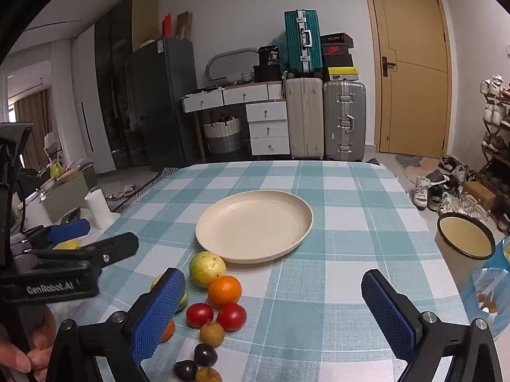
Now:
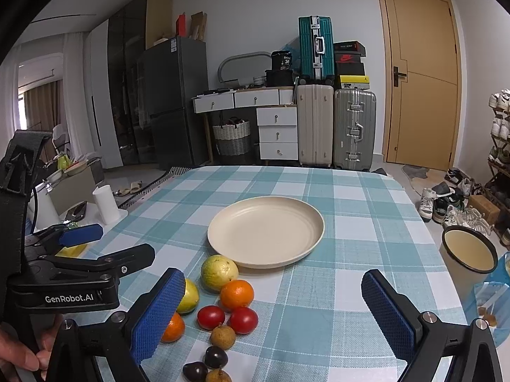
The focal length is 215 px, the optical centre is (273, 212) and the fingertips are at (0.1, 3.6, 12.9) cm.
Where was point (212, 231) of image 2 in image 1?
[201, 228]
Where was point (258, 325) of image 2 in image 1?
[247, 321]
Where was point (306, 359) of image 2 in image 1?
[297, 354]
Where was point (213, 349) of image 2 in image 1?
[203, 346]
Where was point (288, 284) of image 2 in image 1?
[277, 278]
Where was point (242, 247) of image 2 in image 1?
[231, 242]
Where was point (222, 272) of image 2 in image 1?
[209, 268]
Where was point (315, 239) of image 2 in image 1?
[304, 231]
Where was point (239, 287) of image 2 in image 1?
[226, 283]
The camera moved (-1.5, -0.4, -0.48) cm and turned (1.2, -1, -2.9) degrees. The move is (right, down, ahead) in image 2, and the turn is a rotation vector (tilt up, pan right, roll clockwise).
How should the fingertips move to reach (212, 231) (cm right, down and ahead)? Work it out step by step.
In image 1: (201, 228)
Lens distortion: small
With the camera's turn undone = (201, 228) rotated by (-1.2, 1, 2.9) degrees = (204, 229)
Parallax in x = 204 − 212 = -8 px, too small to triangulate
Depth by eye ≈ 37.1 cm
Right of the camera ≈ -10.7 cm
Down from the camera ≈ 3.3 cm
Offset = (right, down, depth) − fingertips = (-10.7, 3.3, 37.1) − (0.1, 3.6, 12.9) = (-10.8, -0.3, 24.2) cm
Between the fingers? no
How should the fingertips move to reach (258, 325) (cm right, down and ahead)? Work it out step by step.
In image 1: (247, 321)
Lens distortion: too large to triangulate
Depth by eye ≈ 23.8 cm
Right of the camera ≈ -1.8 cm
Down from the camera ≈ 13.9 cm
Offset = (right, down, depth) − fingertips = (-1.8, 13.9, 23.8) − (0.1, 3.6, 12.9) = (-1.9, 10.3, 10.9) cm
Between the fingers? no
